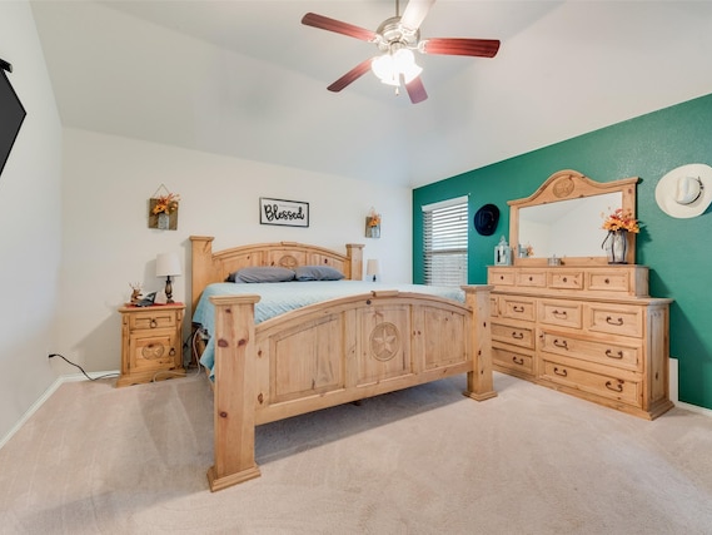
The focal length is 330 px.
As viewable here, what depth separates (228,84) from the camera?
11.1ft

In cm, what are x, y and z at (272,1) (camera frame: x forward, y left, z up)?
(250, 62, 198)

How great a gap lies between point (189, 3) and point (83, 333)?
3.16 m

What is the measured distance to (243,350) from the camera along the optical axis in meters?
1.75

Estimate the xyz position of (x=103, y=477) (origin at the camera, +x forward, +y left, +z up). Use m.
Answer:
(1.76, 1.31, -1.09)

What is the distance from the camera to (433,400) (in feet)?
8.97

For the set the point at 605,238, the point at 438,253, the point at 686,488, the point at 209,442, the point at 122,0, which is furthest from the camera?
the point at 438,253

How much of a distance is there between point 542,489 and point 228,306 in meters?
1.82

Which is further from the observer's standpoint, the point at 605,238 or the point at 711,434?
the point at 605,238

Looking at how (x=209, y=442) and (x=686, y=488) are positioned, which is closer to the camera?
(x=686, y=488)

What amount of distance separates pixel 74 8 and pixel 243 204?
2152mm

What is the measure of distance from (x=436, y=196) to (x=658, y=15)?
3.11m

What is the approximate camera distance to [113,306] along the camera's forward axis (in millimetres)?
3543

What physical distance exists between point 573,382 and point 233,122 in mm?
4328

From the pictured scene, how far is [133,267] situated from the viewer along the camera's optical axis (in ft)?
11.9

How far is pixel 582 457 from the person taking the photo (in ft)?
6.13

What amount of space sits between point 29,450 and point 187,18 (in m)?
3.21

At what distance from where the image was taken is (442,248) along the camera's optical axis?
16.8 feet

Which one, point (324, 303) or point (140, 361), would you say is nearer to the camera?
point (324, 303)

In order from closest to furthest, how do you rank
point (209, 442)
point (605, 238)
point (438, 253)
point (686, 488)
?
point (686, 488) → point (209, 442) → point (605, 238) → point (438, 253)

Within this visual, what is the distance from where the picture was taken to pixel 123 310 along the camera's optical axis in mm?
3174

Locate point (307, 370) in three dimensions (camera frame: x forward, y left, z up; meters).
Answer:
(2.04, 0.30, -0.63)

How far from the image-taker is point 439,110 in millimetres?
3992
